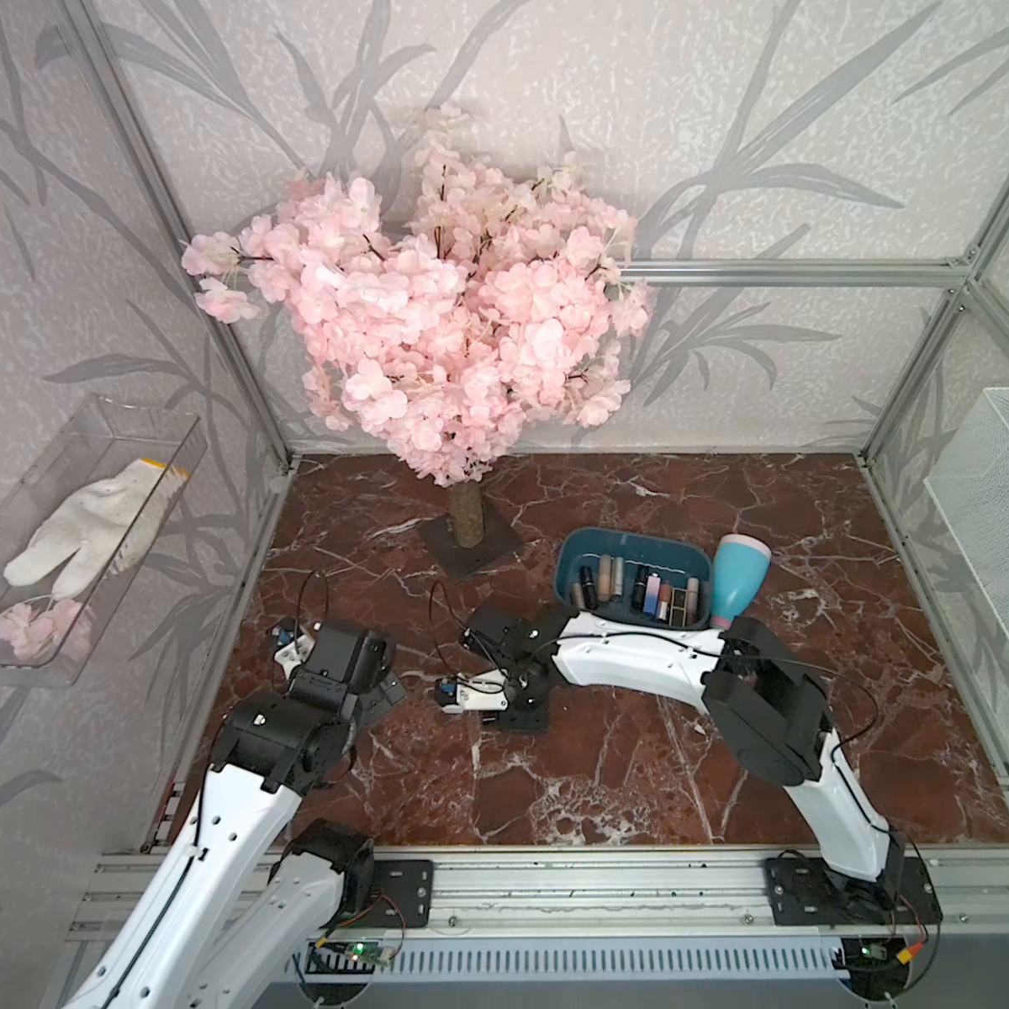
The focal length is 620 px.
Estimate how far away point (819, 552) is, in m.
1.085
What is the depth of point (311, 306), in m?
0.604
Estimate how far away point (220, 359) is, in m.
1.057
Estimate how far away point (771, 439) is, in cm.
126.6
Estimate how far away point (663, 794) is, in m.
0.827
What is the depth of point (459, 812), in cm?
81.4
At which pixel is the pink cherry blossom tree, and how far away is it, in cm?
(503, 303), 67.5 cm
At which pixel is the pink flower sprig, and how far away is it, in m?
(50, 631), 0.609 m
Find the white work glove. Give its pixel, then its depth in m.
(101, 528), 0.686 m
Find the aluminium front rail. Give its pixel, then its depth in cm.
(485, 895), 76.2 cm
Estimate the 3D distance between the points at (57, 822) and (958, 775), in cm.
114.0
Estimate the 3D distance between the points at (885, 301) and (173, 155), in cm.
109.5
